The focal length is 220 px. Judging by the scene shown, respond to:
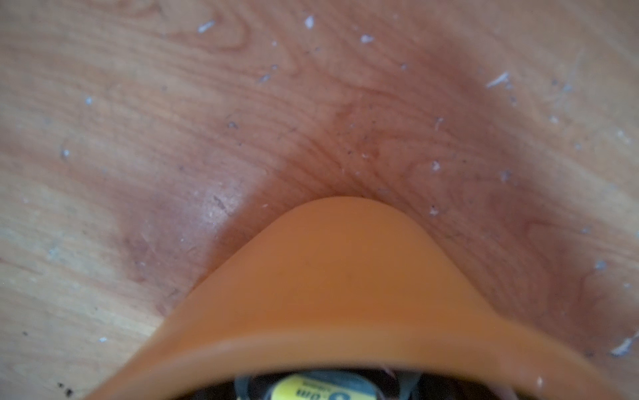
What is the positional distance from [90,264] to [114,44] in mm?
94

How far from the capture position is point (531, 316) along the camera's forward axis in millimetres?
109

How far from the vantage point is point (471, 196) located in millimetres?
89

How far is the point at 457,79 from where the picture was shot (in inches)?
2.98

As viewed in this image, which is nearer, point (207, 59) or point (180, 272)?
point (207, 59)

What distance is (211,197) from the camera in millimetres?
93

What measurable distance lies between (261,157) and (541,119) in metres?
0.102

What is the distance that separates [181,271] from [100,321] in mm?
63

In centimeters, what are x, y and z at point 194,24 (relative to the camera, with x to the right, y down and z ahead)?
(-4.1, -5.2, 7.3)

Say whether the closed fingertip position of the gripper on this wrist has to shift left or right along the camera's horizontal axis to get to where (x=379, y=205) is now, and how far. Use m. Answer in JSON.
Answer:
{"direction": "right", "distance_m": 0.023}

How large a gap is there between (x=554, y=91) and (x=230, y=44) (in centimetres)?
11.1

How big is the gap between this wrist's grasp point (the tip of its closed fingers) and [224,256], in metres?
0.051

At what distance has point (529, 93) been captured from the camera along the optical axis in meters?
0.076

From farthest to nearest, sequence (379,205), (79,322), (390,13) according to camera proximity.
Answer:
(79,322)
(379,205)
(390,13)

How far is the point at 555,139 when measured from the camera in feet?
0.266

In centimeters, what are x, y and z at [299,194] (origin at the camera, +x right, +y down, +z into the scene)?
(-0.9, 0.0, 9.1)

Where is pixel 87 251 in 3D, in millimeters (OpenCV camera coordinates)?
(-110, 25, 105)

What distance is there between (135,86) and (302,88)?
0.197 ft

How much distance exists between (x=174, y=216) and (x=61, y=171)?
4.8 centimetres

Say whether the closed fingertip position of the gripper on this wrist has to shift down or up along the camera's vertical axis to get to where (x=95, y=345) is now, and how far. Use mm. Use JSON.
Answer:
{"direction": "down", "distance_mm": 30}

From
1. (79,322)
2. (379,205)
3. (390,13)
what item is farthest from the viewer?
(79,322)

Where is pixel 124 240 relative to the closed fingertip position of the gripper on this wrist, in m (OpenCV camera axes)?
(-0.090, -0.031, 0.007)

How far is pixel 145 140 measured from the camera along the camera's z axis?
0.283ft

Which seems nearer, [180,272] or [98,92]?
[98,92]

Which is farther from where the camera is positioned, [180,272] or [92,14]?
[180,272]

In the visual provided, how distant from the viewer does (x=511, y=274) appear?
0.331 ft

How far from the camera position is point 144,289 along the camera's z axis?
0.365 feet
